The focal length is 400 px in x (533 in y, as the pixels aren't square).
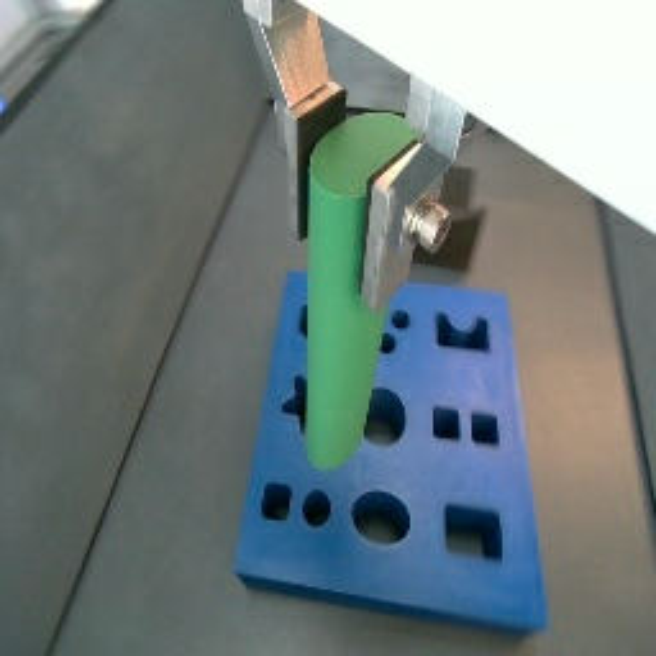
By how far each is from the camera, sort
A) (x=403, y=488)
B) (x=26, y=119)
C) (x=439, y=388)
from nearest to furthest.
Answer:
(x=403, y=488)
(x=439, y=388)
(x=26, y=119)

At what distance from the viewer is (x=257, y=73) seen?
2.136 ft

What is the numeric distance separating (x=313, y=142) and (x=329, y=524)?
9.55 inches

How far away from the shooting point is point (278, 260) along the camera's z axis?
0.509m

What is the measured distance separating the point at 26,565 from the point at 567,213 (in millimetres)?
654

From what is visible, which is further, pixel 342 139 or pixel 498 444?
pixel 498 444

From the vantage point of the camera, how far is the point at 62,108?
417mm

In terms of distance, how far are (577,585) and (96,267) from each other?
1.636 feet

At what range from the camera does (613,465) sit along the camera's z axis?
375 mm

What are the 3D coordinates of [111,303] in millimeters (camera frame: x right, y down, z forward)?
(-217, -21, 414)

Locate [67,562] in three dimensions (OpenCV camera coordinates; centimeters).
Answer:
(-22.0, 15.1, 34.6)

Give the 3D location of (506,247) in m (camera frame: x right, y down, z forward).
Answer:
(0.234, -0.079, 0.503)

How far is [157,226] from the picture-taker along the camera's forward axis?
1.542 feet

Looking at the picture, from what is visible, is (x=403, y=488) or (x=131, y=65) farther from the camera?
(x=131, y=65)

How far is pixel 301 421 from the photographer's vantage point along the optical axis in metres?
0.399

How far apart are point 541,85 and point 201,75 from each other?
23.09 inches

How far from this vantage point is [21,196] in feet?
1.227

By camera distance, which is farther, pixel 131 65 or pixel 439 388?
pixel 131 65

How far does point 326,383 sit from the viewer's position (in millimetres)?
183

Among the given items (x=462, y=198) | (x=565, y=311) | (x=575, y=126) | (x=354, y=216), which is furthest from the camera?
(x=462, y=198)

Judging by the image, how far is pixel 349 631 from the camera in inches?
12.82

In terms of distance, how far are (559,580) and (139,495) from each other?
38.0cm

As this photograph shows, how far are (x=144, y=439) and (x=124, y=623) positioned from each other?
12.7 centimetres
